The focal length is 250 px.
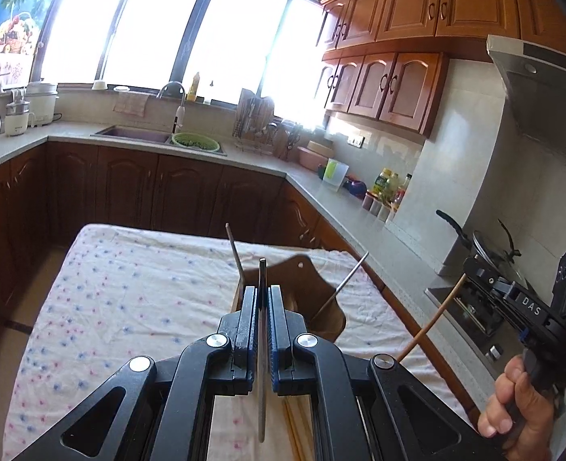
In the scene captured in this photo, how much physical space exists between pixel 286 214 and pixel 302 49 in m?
1.49

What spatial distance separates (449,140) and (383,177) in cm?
56.2

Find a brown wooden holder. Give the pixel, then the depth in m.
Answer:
[311,296], 0.352 m

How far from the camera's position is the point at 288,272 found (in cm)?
33.6

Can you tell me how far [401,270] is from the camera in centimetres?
73.6

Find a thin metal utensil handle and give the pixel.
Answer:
(261, 352)

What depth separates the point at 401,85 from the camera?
986 mm

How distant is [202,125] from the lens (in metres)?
1.60

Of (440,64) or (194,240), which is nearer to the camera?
(194,240)

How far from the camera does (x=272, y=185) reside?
1.43 m

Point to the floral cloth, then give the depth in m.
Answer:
[130,287], 0.387 m

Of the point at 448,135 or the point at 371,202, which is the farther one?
the point at 371,202

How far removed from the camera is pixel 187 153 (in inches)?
46.43

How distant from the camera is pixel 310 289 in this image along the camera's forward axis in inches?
13.76

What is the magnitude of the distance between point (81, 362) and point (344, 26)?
1.95 meters

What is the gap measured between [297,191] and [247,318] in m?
1.20

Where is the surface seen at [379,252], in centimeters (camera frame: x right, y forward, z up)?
(32.7, 79.7, -7.4)

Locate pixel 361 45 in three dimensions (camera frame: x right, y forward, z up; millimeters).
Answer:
(478, 1088, 1048)

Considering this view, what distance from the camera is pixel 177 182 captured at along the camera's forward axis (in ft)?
4.08

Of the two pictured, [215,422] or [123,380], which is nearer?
[123,380]
